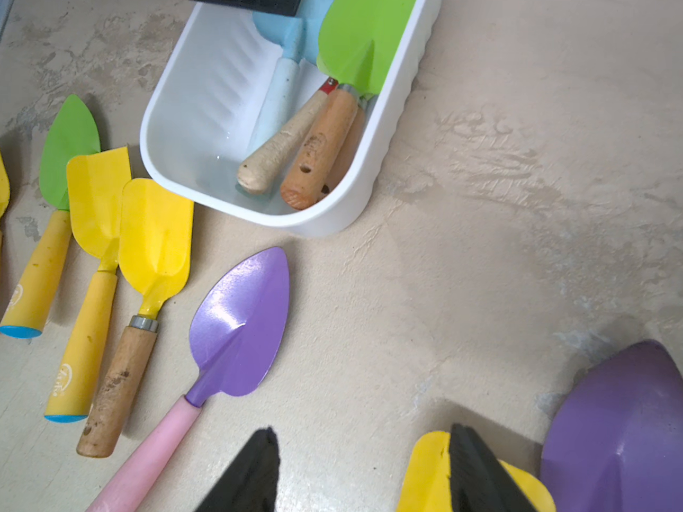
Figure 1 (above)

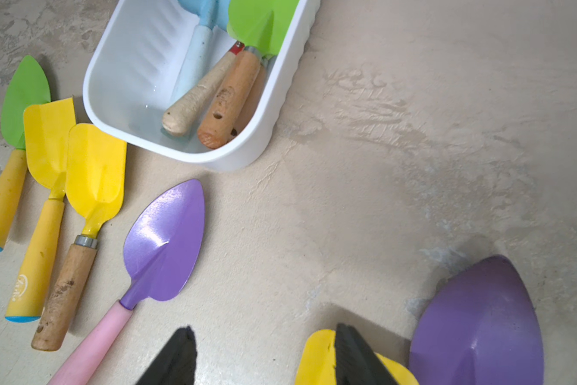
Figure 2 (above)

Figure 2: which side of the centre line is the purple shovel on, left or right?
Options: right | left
left
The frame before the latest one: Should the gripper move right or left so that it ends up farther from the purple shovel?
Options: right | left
right
